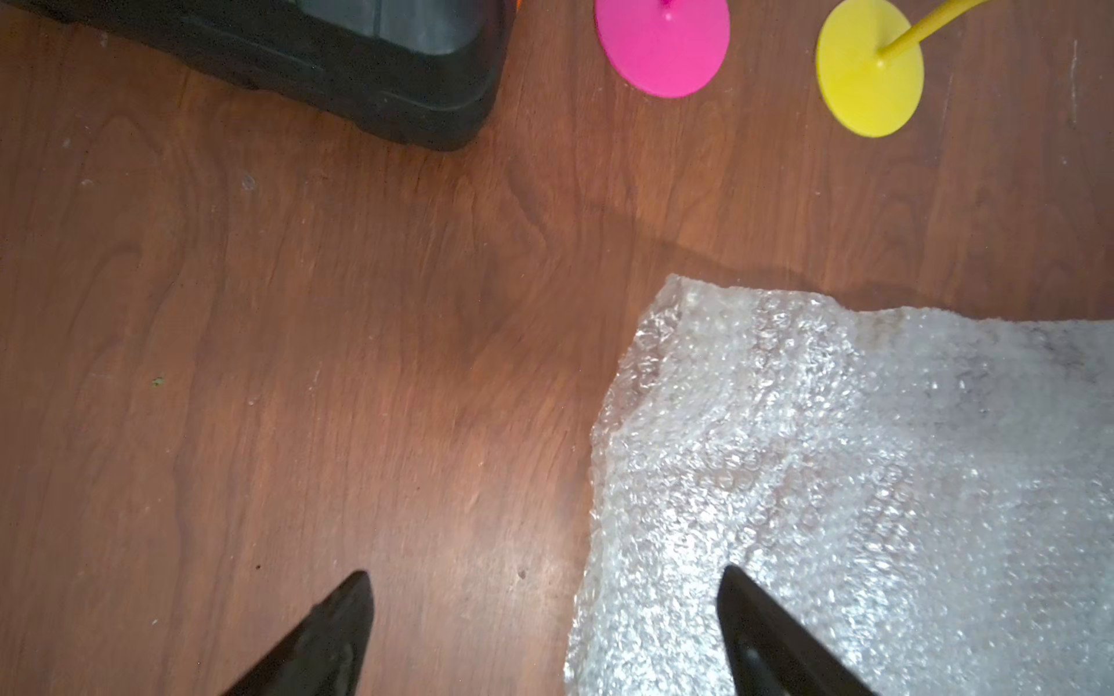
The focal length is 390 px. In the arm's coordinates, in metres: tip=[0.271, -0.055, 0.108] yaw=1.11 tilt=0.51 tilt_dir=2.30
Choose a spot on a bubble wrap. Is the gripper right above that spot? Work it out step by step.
Bubble wrap: pixel (879, 457)
Spot straight below the gripper: (511, 466)
Error right in the picture ≈ 0.215 m
Error up in the picture ≈ -0.007 m (as if seen from straight overhead; perspective puts the point's pixel above the landing spot)
Picture right, in the arm's axes = (cos(yaw), sin(yaw)) = (cos(1.11), sin(1.11)) = (0.445, 0.896)
Picture up, in the arm's axes = (-sin(yaw), cos(yaw)) = (-0.896, 0.445)
Move = error right * picture right + error up * picture up = 0.215 * (0.445, 0.896) + (-0.007) * (-0.896, 0.445) = (0.102, 0.190) m
New position = tip + move = (0.271, -0.055) + (0.102, 0.190) = (0.373, 0.135) m
Distance to move = sqrt(0.102^2 + 0.190^2) = 0.216 m
Lined up (within 0.02 m)? 0.216 >= 0.02, so no
